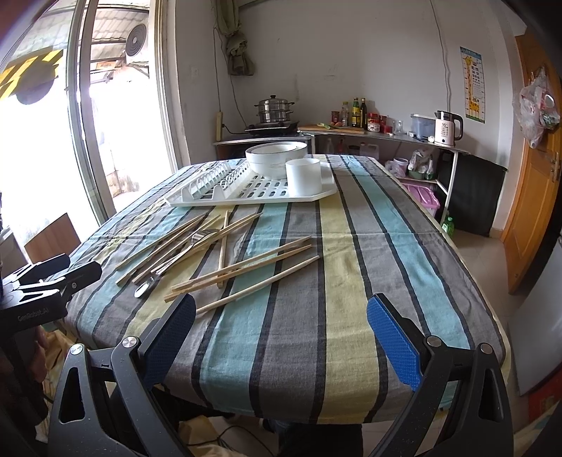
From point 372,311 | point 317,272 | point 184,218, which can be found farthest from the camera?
point 184,218

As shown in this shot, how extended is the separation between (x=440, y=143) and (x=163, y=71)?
6.052ft

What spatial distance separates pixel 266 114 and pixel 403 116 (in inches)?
43.03

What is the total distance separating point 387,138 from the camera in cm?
111.5

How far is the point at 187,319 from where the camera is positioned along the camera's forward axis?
96 mm

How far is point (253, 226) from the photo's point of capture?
34.3 centimetres

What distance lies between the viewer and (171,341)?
0.078m

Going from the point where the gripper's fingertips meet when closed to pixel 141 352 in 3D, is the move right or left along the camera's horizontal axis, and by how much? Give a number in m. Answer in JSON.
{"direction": "left", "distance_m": 0.052}

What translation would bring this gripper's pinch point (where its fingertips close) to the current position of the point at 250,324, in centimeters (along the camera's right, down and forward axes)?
(-2.8, 4.6, 6.1)

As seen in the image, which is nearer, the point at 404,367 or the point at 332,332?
the point at 404,367

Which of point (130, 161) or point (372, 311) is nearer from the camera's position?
point (372, 311)

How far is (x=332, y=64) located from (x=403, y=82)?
591mm

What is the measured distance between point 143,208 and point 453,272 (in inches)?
25.41

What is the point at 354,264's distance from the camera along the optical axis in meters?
0.252

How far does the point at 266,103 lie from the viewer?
136.3cm

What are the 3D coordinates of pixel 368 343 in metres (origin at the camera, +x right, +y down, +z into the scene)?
(0.077, 0.093, 0.159)

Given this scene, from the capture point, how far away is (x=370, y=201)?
0.397 m

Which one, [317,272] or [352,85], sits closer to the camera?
[317,272]

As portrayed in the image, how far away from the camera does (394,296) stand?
0.201 m

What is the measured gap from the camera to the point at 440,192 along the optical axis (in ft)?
4.249

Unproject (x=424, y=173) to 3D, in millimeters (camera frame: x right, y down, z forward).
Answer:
(1135, -489, 1368)

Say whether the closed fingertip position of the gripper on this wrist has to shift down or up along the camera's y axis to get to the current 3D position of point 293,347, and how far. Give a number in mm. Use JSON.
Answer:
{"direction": "down", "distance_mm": 58}

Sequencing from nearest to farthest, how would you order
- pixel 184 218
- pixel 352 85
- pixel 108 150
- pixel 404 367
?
pixel 404 367 < pixel 184 218 < pixel 352 85 < pixel 108 150

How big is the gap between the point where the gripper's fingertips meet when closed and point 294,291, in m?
0.099

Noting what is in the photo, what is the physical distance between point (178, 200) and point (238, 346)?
0.381 m

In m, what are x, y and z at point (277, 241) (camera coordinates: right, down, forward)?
(-0.003, 0.008, 0.302)

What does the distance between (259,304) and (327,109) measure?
1758mm
